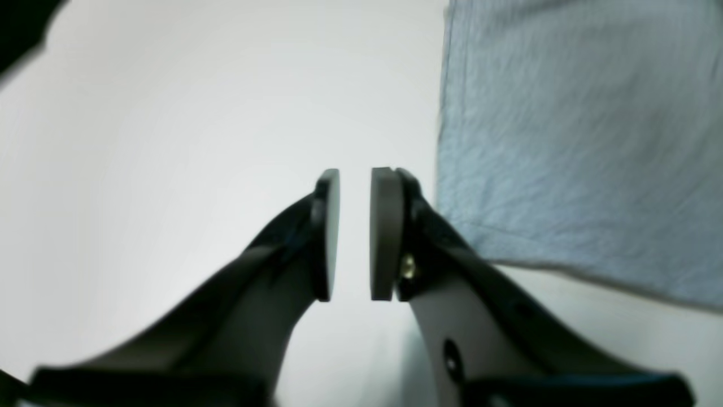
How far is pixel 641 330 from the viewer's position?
0.764ft

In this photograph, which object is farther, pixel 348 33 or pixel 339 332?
pixel 348 33

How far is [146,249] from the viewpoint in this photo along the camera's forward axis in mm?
241

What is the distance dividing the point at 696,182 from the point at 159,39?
547mm

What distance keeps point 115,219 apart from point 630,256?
16.74 inches

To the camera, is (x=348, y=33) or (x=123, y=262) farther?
(x=348, y=33)

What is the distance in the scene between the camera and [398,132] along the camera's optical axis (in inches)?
11.40

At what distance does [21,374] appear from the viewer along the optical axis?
0.200 meters

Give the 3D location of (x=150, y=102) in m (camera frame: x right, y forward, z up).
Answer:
(-0.212, 0.298, 0.103)

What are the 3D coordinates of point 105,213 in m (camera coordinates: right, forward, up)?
(-0.217, 0.252, -0.006)

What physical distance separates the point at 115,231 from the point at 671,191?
0.475 meters

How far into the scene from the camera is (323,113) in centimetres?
29.6

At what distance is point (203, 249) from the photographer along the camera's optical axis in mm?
242

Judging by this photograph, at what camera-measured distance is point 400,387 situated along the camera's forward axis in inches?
8.38

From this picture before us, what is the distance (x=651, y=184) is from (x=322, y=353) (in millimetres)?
317

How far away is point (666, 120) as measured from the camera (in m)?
0.286

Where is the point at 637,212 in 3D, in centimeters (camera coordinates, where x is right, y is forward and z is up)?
(23.5, 26.4, -0.5)

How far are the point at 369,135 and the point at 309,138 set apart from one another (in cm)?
5.6

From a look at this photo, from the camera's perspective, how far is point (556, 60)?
12.07 inches

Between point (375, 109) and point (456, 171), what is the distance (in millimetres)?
98
